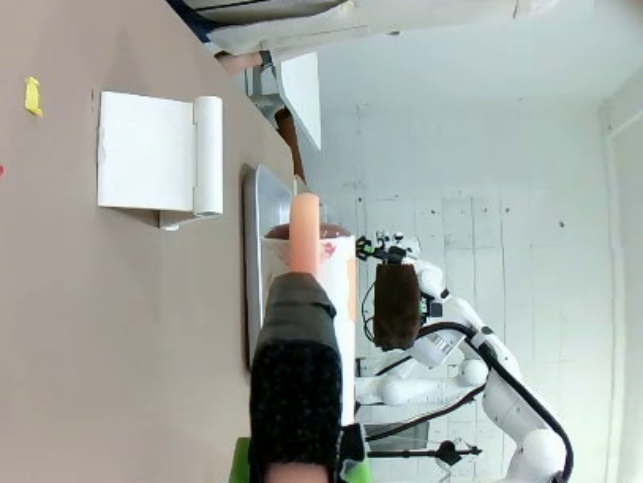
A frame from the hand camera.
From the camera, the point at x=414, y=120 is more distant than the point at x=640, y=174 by 0.77 meters.
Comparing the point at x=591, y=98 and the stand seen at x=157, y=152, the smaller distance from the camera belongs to the stand seen at x=157, y=152.
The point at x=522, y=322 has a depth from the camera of 3.72 meters.
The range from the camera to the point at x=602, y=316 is 3.60 meters.
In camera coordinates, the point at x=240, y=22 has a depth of 0.81 meters.
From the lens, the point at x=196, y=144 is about 0.50 meters away.
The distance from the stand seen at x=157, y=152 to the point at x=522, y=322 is 3.62 meters.
